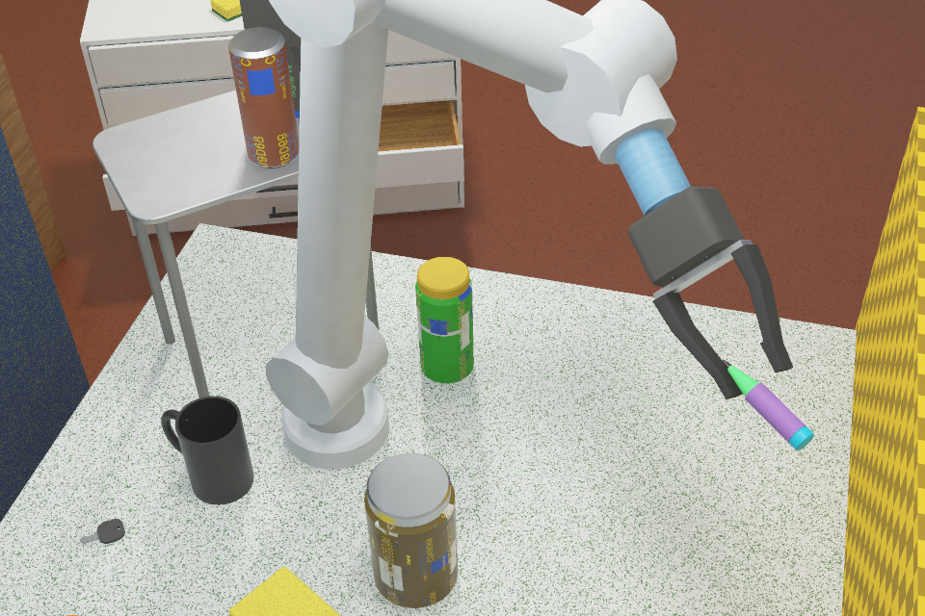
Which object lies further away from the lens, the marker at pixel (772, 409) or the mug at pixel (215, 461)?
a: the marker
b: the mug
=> b
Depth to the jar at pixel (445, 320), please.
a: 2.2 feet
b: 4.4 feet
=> b
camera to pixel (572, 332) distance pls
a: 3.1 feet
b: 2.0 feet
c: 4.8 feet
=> c
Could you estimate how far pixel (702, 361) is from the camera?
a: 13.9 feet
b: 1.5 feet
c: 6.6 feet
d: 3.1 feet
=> d
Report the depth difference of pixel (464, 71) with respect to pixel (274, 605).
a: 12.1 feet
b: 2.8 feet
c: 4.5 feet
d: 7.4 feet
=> d
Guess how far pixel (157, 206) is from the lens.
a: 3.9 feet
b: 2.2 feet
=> a
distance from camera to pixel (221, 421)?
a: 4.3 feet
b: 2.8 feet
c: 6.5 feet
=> a
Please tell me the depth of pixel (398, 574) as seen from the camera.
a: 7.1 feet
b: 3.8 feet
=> b
